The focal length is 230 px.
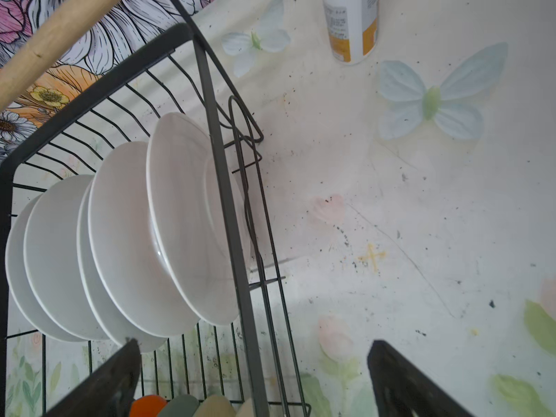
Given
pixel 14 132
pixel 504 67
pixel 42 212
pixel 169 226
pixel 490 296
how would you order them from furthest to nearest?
pixel 14 132 > pixel 504 67 > pixel 490 296 > pixel 42 212 > pixel 169 226

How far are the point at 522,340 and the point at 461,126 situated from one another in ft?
0.580

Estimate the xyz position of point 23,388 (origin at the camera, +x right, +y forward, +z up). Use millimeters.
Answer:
(-545, 427, -360)

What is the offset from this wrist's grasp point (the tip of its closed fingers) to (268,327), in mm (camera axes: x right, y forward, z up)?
(-1, 164, -69)

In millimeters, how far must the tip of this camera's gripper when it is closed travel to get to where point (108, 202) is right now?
141

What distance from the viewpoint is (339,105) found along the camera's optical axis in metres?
0.286

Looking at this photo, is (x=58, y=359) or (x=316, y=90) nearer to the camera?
(x=316, y=90)

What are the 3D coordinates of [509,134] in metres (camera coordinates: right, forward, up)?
(0.201, 0.230, 0.060)

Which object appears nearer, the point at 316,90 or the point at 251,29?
the point at 316,90

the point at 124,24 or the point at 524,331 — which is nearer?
the point at 524,331

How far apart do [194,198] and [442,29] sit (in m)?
0.294

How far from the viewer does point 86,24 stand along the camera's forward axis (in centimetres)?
16.6

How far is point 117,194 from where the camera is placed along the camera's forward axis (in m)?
0.161

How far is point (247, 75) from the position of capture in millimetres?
341

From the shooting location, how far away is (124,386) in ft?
0.236

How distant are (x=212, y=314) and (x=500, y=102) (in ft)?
0.990

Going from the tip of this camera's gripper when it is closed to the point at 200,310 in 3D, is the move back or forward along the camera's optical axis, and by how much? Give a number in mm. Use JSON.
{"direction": "forward", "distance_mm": 60}

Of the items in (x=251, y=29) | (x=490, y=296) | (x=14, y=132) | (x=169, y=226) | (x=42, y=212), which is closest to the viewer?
(x=169, y=226)

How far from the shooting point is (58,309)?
18.3 centimetres

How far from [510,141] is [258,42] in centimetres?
30.8

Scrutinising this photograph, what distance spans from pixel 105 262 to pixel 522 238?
0.326 meters

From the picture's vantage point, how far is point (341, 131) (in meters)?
0.281

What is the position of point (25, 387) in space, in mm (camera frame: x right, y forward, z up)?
(-539, 426, -356)

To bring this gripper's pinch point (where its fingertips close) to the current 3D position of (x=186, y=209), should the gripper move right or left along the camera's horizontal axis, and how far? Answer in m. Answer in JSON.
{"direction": "left", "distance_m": 0.052}

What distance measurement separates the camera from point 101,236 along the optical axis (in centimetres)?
14.7

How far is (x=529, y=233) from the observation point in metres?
0.213

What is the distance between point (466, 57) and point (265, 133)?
0.695ft
